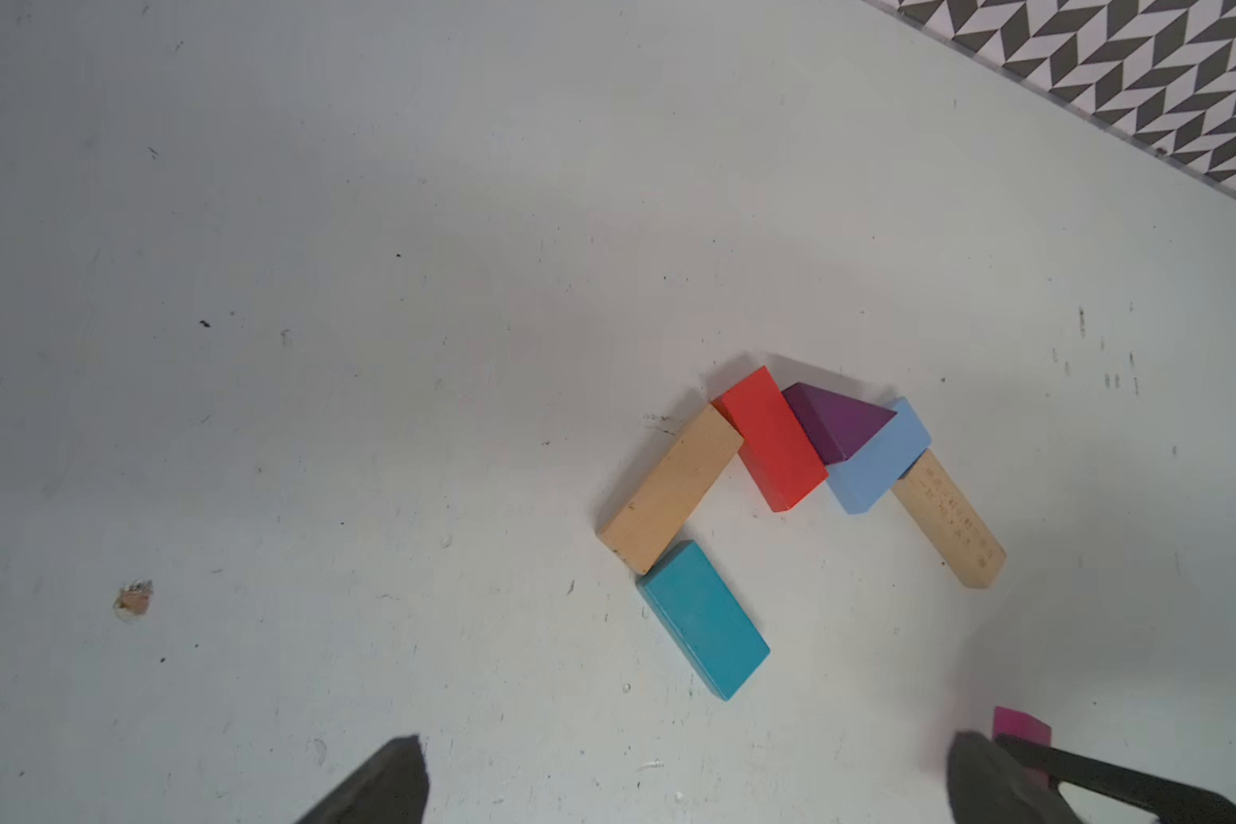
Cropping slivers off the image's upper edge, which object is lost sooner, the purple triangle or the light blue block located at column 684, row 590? The purple triangle.
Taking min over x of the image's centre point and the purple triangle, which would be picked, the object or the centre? The centre.
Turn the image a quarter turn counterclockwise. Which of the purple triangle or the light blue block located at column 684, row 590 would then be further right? The light blue block.
